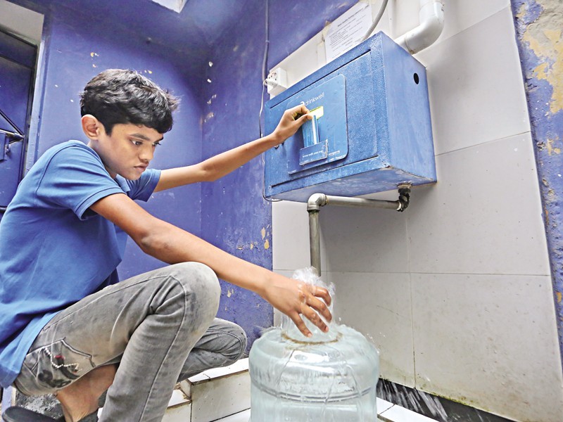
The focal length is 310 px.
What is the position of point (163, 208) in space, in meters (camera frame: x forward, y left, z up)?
(1.93, 0.73, 0.02)

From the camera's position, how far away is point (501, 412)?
0.76m

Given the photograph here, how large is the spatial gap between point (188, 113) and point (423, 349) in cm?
193

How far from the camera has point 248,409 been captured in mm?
1124

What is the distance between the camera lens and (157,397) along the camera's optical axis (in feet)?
1.99

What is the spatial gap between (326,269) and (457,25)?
2.93 ft

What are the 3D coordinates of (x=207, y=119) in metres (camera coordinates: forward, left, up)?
(2.12, 0.51, 0.62)

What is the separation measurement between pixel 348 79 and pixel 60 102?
1.57m

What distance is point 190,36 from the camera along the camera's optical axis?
81.5 inches

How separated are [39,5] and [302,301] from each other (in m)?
2.17

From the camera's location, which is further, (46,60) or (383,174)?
(46,60)

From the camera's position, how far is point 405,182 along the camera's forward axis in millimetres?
895

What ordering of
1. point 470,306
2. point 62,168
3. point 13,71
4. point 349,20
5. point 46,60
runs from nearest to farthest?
point 62,168, point 470,306, point 349,20, point 46,60, point 13,71

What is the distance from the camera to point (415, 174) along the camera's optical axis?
831 millimetres

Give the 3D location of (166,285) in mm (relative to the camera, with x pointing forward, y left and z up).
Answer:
(609, 226, -146)

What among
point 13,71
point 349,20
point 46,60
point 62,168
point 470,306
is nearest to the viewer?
point 62,168

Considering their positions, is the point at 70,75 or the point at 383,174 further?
the point at 70,75

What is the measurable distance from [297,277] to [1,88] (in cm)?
218

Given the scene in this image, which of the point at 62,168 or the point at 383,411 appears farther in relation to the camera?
the point at 383,411

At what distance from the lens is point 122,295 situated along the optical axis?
0.62 m

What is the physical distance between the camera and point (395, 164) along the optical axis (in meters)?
0.75

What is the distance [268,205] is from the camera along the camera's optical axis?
1.52 metres

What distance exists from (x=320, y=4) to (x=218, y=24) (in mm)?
873
